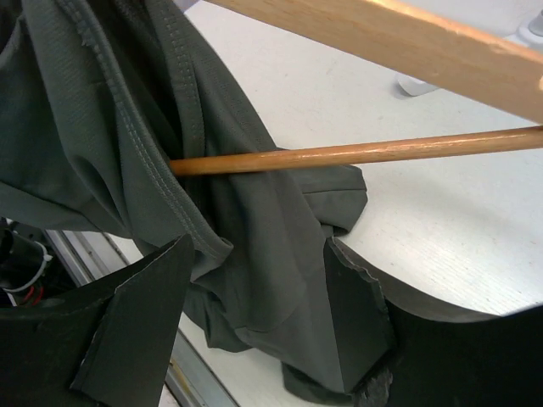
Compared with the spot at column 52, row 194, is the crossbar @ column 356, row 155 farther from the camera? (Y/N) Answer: N.
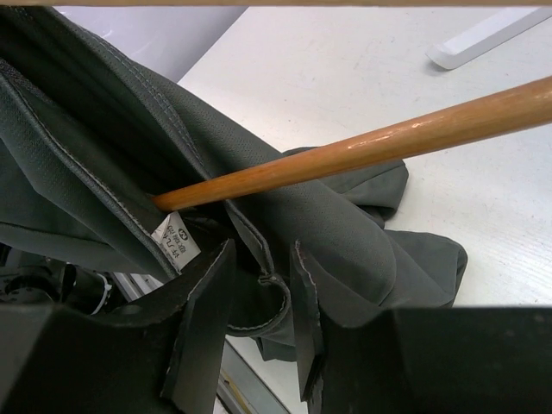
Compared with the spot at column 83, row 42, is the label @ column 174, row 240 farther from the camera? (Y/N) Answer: Y.
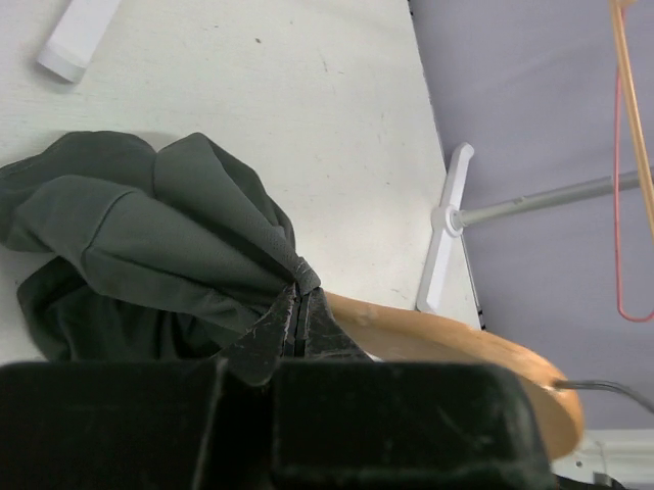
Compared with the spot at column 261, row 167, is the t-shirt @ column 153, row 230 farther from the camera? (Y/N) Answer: N.
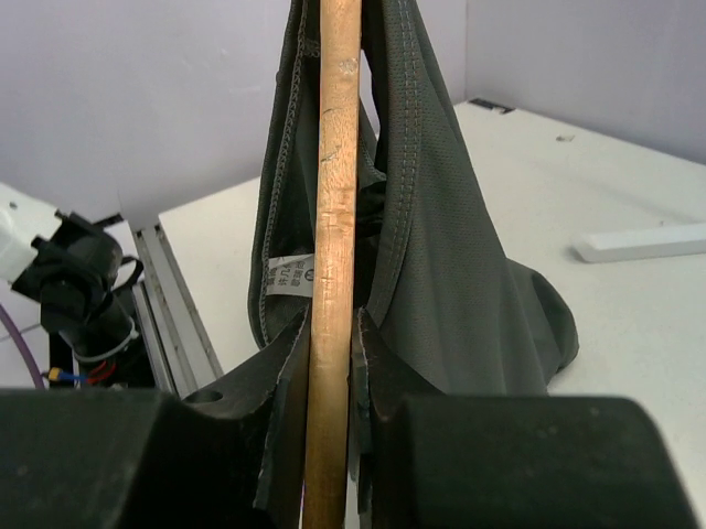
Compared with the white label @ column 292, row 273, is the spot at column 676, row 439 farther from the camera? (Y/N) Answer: Y.
